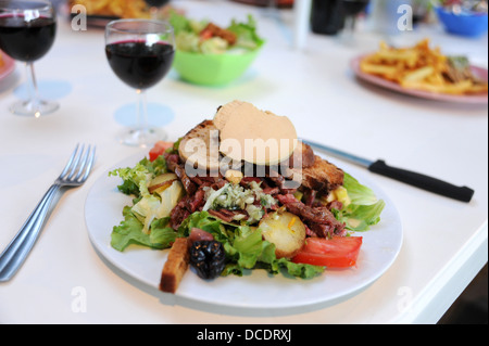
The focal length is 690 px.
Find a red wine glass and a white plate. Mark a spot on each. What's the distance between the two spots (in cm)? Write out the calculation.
Red wine glass: pixel (140, 66), depth ≈ 73.9 cm
White plate: pixel (254, 282), depth ≈ 53.4 cm
Gap across the image ≈ 23.1 cm
Depth gap = 73.9 − 53.4 = 20.5 cm
Distance = √(gap across the image² + depth gap²) = √(23.1² + 20.5²) = 30.9 cm
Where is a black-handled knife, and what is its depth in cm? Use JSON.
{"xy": [401, 174], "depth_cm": 72.4}
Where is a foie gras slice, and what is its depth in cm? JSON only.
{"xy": [254, 133], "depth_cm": 60.2}
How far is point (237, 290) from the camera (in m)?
0.52
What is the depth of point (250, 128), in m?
0.61
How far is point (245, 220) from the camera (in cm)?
57.7
